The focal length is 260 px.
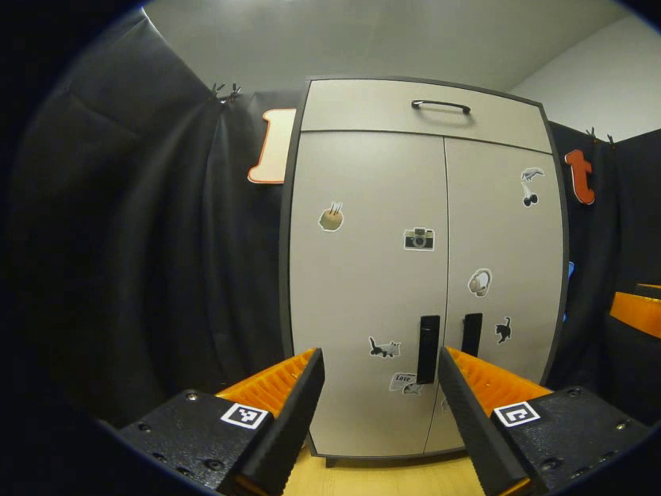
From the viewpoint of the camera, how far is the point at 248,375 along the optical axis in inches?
30.34

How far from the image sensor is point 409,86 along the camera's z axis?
1.237 feet

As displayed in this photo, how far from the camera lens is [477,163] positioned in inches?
13.94

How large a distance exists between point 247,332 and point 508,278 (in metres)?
0.760

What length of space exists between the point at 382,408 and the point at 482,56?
7.266 feet

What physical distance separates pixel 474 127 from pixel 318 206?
32.5cm

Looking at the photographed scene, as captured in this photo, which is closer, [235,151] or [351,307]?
[351,307]

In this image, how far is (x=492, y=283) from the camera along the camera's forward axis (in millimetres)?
345

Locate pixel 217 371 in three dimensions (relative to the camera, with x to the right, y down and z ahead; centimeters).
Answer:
(-40.5, 46.3, 70.6)

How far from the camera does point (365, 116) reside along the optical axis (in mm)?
383

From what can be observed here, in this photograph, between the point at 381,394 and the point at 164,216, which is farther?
the point at 164,216

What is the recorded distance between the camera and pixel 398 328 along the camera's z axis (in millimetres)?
363

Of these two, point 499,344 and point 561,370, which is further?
point 561,370

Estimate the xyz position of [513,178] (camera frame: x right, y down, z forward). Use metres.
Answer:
(0.313, -0.138, 0.343)

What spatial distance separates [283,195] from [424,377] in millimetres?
411

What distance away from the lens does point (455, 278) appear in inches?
13.91

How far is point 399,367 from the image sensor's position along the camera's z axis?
36.6 centimetres

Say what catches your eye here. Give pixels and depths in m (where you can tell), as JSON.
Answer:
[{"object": "pale shoe cabinet", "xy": [366, 282], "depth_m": 0.368}, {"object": "dark handle", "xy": [441, 103], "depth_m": 0.356}, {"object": "light wooden floor", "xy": [389, 492]}]
